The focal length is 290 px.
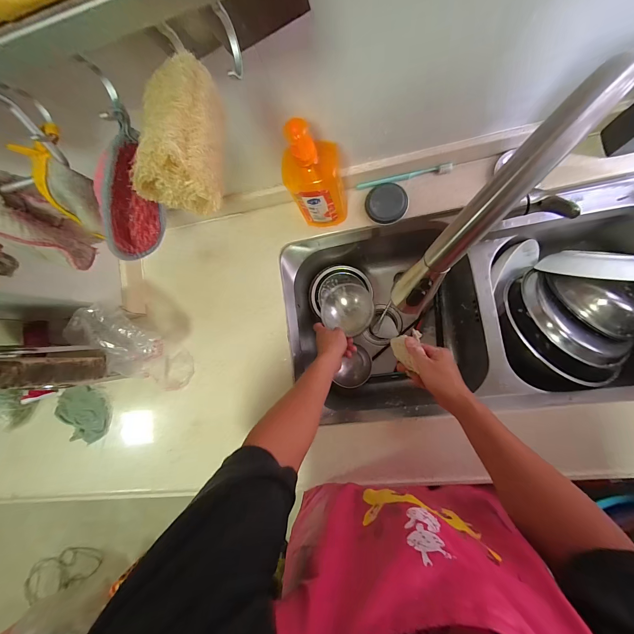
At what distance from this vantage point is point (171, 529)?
0.880 feet

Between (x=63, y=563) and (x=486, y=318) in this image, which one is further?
(x=63, y=563)

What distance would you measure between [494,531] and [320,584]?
255 millimetres

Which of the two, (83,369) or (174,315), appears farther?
(174,315)

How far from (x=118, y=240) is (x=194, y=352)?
0.37 metres

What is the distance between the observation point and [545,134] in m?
0.19

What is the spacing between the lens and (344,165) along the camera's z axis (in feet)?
1.78

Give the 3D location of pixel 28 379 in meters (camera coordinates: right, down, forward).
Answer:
(-0.405, 0.087, 0.405)

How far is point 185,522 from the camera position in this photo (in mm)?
274

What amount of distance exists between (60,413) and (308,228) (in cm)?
72.7

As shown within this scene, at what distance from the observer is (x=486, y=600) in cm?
18.3

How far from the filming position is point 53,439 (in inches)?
29.23

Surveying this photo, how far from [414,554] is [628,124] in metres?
0.70

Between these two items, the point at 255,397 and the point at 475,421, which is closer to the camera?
the point at 475,421

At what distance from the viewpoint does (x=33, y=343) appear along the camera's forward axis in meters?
0.69

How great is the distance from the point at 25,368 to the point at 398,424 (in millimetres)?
601

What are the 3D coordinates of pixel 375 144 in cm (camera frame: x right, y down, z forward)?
(10.7, -31.5, 52.6)

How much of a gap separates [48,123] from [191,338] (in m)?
0.46

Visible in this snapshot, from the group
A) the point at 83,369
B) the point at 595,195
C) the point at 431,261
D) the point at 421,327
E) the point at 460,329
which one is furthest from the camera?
the point at 421,327

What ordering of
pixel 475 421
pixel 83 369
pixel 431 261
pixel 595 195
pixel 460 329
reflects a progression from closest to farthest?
pixel 431 261, pixel 475 421, pixel 83 369, pixel 595 195, pixel 460 329

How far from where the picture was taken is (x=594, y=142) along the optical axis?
1.758 ft

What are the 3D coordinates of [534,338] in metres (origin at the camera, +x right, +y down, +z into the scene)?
(0.508, 0.049, 0.674)

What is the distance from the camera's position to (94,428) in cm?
67.3
